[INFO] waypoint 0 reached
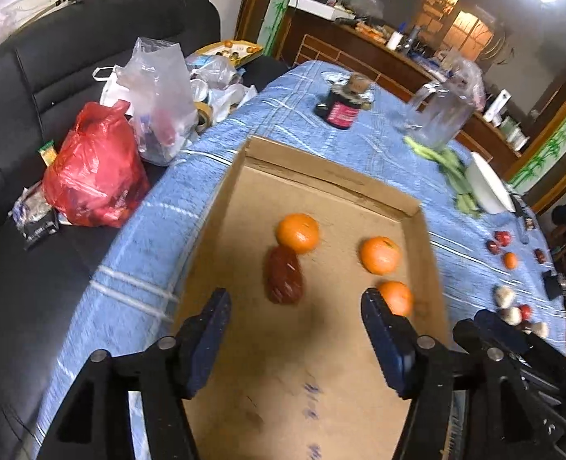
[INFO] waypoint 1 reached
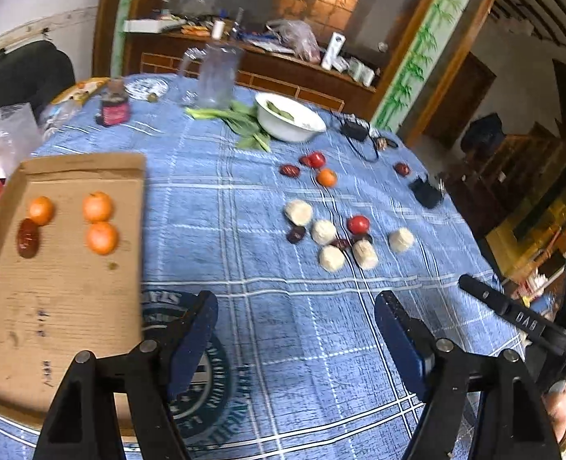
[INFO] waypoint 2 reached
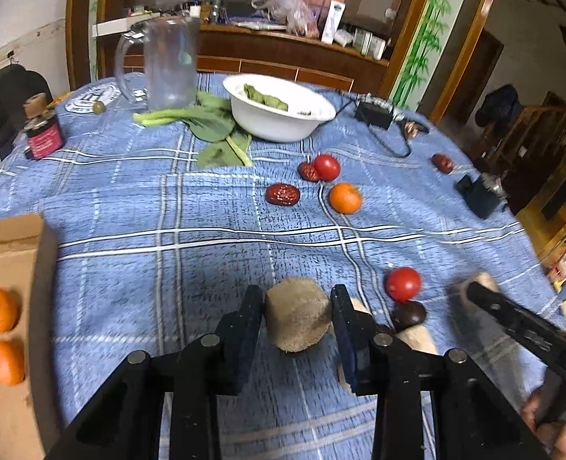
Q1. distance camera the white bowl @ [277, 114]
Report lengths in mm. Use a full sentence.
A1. The white bowl @ [277, 114] has a depth from the camera of 253 mm.

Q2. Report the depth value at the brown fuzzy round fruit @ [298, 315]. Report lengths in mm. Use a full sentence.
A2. From the lens, the brown fuzzy round fruit @ [298, 315] is about 109 mm away.

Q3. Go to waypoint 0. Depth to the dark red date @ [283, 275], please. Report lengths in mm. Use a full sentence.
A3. As far as I can tell, the dark red date @ [283, 275] is 169 mm from the camera.

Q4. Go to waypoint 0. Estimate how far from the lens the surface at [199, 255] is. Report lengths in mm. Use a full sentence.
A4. The camera sees the surface at [199, 255] at a depth of 153 mm.

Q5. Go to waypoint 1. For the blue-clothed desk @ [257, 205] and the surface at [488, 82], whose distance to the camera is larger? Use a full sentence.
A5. Comparing the surface at [488, 82] and the blue-clothed desk @ [257, 205], the more distant object is the surface at [488, 82].

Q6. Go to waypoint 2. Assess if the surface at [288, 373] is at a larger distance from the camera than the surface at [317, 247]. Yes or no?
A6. No.

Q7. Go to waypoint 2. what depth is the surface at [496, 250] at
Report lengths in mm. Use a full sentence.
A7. The camera is separated from the surface at [496, 250] by 265 mm.

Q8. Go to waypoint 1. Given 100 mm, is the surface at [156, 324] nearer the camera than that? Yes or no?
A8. No.

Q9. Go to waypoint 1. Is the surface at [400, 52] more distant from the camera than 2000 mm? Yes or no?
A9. No.

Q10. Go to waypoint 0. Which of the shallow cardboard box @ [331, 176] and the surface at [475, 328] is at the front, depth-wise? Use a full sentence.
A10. Checking the shallow cardboard box @ [331, 176] against the surface at [475, 328], the one with less depth is the surface at [475, 328].

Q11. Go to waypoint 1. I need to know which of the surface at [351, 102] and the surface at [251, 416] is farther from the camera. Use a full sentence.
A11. Comparing how far the surface at [351, 102] and the surface at [251, 416] are from the camera, the farther is the surface at [351, 102].

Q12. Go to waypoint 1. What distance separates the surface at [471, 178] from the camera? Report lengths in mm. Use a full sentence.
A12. Measured from the camera, the surface at [471, 178] is 2556 mm away.

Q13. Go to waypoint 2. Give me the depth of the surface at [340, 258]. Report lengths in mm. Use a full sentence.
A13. The distance from the camera to the surface at [340, 258] comes out to 208 mm.

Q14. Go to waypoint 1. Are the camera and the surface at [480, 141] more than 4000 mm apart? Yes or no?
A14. No.

